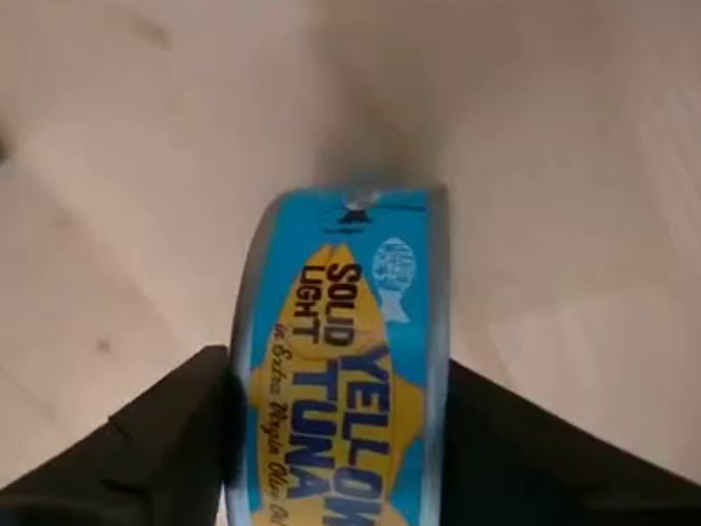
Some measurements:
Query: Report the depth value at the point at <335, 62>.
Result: 12.7 cm or so.
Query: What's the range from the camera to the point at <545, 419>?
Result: Its depth is about 7.9 cm.
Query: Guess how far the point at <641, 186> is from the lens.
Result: That's 13.7 cm.
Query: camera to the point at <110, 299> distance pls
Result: I'd say 18.0 cm.
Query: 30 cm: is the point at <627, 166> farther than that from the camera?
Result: nope
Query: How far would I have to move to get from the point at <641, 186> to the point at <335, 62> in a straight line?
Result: Close to 7.1 cm.
